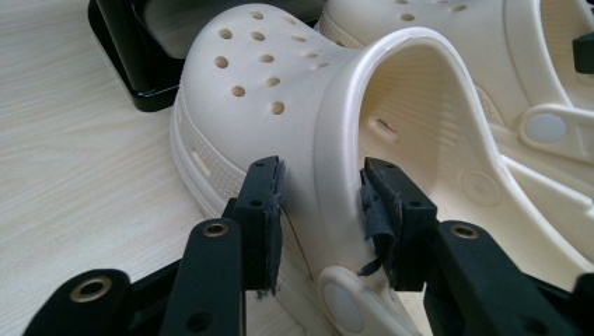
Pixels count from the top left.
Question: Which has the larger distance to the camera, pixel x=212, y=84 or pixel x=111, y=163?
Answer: Pixel x=111, y=163.

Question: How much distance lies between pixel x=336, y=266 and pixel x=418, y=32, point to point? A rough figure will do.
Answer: Roughly 3 in.

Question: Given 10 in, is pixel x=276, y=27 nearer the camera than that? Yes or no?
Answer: Yes.

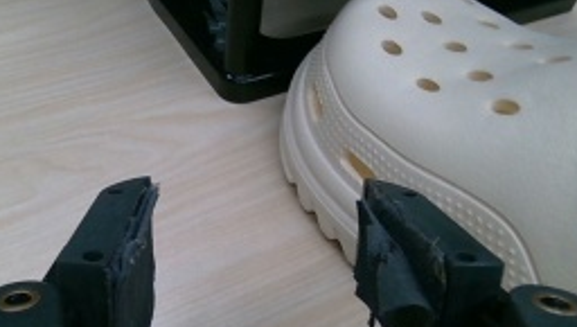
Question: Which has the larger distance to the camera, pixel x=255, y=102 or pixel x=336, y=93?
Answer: Pixel x=255, y=102.

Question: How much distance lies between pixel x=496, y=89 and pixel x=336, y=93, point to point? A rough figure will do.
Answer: Roughly 2 in.

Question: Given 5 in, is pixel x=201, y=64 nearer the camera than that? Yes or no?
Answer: No.

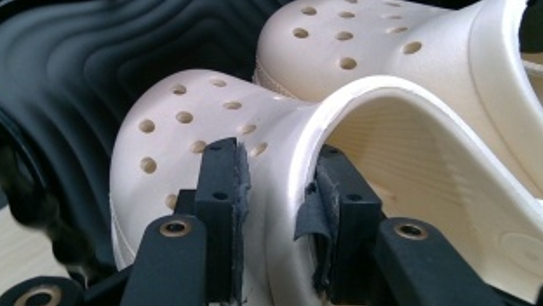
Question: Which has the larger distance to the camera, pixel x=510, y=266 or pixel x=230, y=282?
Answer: Pixel x=510, y=266.

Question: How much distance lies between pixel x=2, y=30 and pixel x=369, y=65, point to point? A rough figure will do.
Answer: Roughly 11 in.

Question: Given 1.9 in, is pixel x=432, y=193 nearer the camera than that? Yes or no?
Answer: No.

